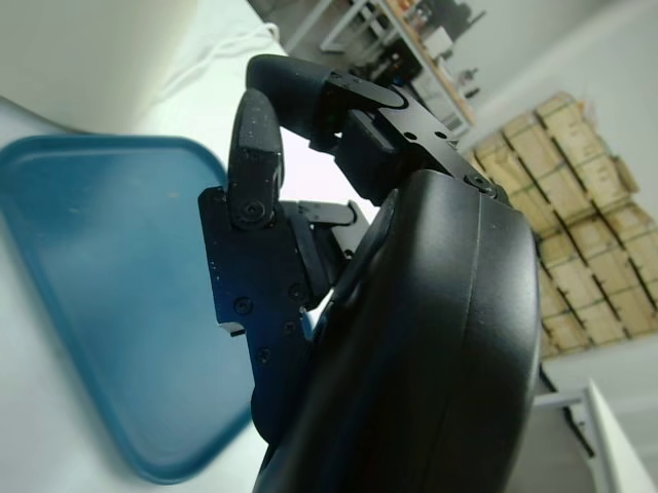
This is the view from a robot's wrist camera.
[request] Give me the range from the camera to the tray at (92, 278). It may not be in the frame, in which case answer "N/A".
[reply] Measured from the camera, the tray at (92, 278) is 0.19 metres away.
